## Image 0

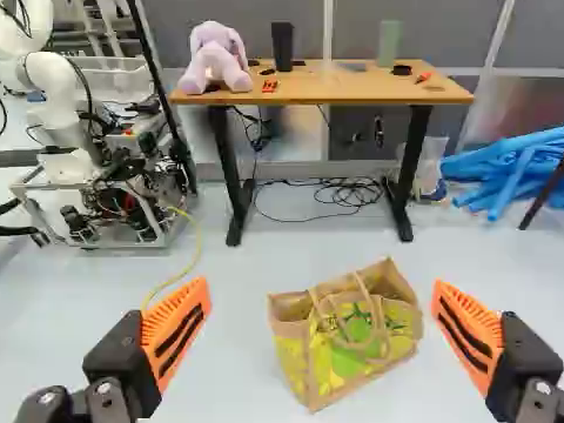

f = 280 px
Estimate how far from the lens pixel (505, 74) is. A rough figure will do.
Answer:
138 cm
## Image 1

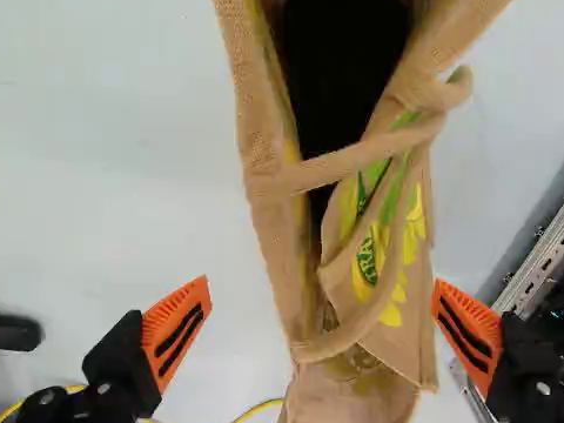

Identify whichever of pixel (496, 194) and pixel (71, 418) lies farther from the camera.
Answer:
pixel (496, 194)
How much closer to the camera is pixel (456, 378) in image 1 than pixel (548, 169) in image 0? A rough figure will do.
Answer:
95 cm
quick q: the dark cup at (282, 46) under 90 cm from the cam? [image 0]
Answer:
no
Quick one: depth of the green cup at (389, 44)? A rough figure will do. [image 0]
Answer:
122 cm
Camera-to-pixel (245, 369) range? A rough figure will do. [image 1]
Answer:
65 cm
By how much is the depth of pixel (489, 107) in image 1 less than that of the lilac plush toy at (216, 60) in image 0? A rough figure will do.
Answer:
59 cm
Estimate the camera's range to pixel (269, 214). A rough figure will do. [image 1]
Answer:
16 cm
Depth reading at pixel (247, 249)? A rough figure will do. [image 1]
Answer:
54 cm
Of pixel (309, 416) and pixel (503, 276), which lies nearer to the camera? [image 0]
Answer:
pixel (309, 416)
